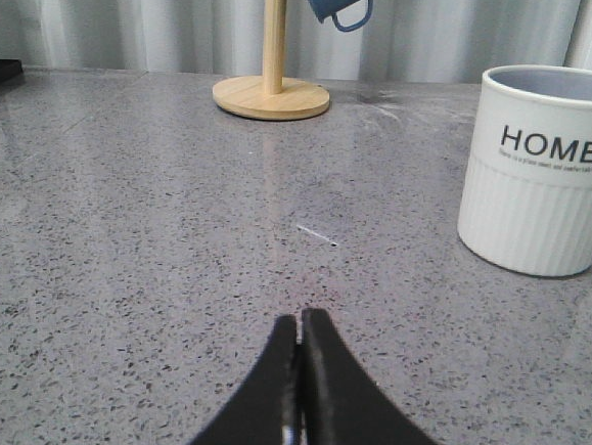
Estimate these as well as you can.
1. Give the depth of point (x=25, y=427) relative to the camera. (in millimeters) A rough figure will do. Don't use digits.
one hundred eighty-two millimetres
2. Give the depth of point (x=328, y=292) relative to the camera. (in millimeters) A rough figure will do. Don't use digits.
two hundred fifty-seven millimetres
3. Give the depth of point (x=577, y=108) relative to the camera. (in millimeters) A rough figure will do. Don't use digits.
two hundred twenty-seven millimetres
4. Give the depth of point (x=124, y=374) relative to the camera. (in millimeters) A rough figure will do. Don't use digits.
two hundred four millimetres
5. Give the depth of point (x=214, y=20) relative to the camera. (in millimeters) A rough figure will do. Don't use digits.
six hundred sixty-seven millimetres
6. Give the depth of point (x=128, y=57) relative to the camera. (in millimeters) A rough figure will do. Don't use digits.
six hundred eighty-two millimetres
7. What's the depth to point (x=367, y=234) (millimeters)? A rough figure will do. Don't use digits.
three hundred ten millimetres
